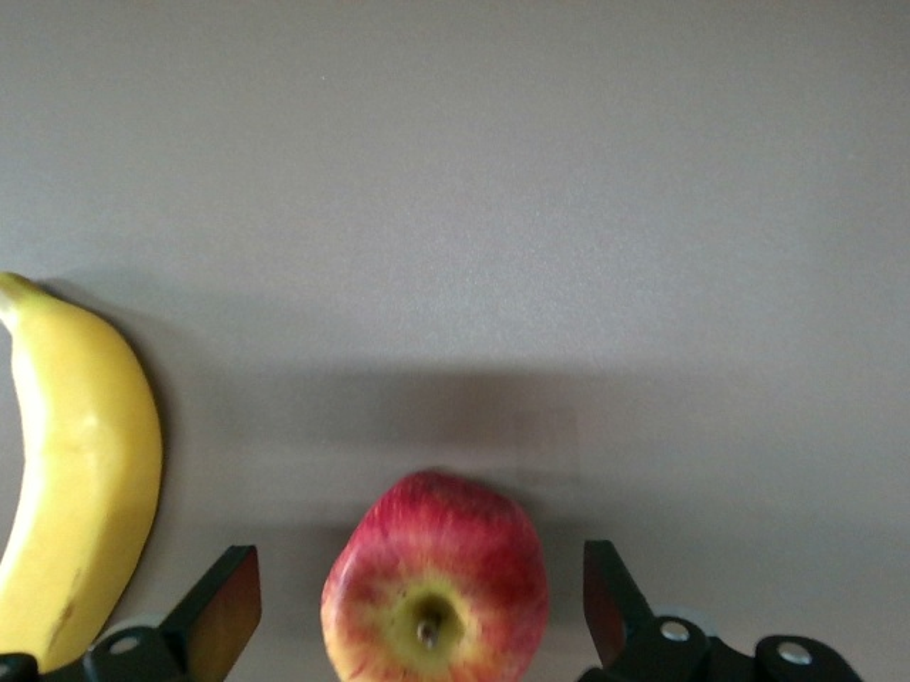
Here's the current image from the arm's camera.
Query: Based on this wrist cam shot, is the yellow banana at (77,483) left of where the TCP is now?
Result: yes
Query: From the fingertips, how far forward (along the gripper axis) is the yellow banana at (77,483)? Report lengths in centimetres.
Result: 2.3 centimetres or so.
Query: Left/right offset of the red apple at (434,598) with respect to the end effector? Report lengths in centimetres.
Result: 0.3 centimetres right to line up with the red apple at (434,598).
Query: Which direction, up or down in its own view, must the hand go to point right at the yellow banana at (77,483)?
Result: Camera frame says up.
